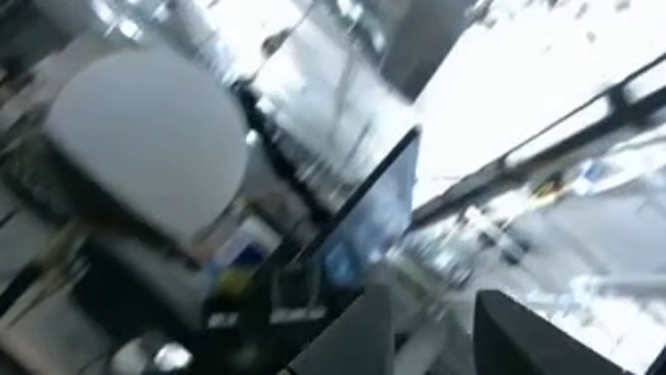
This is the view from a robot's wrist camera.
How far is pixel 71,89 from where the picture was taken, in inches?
23.5 in.

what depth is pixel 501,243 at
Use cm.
457.2 cm.

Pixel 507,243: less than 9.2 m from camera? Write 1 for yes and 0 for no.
1

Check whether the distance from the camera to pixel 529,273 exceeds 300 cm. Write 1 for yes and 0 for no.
1

